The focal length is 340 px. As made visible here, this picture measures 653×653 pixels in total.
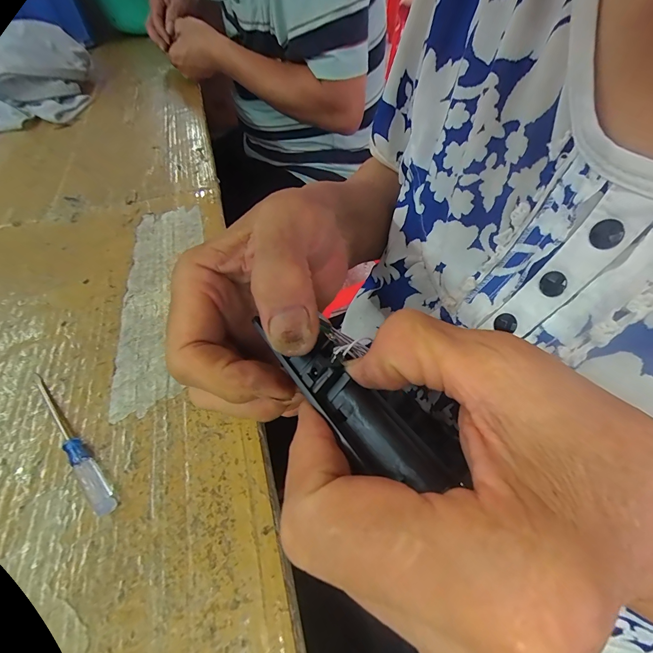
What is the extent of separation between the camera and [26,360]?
9.73 inches

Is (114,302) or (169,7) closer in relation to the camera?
(114,302)

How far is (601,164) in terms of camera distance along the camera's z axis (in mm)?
128

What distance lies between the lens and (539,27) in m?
0.14

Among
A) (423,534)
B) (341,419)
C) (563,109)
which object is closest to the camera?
(423,534)

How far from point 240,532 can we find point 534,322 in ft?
0.59

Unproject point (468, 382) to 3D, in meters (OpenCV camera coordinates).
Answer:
(0.040, 0.016, 0.094)

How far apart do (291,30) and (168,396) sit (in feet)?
1.88

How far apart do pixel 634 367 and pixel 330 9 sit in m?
0.59

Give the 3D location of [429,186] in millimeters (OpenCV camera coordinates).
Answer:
(64, -88, 210)

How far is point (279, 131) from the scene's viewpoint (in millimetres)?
724

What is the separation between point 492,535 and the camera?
6.5cm

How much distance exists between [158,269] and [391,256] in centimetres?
21.2

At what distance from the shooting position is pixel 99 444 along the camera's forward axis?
20.9 centimetres

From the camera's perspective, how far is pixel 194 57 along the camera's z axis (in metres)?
0.57

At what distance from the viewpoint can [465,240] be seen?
18.7 centimetres

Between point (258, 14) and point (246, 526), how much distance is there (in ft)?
2.30

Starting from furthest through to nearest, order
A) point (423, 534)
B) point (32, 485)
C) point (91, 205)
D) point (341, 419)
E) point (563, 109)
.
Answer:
1. point (91, 205)
2. point (32, 485)
3. point (563, 109)
4. point (341, 419)
5. point (423, 534)

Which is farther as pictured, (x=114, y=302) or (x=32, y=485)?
(x=114, y=302)

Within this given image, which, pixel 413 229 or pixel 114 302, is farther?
pixel 114 302

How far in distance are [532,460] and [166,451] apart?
196 mm

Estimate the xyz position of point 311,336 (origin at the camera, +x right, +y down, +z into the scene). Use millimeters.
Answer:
(-6, 4, 121)

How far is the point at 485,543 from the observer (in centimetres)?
6.4
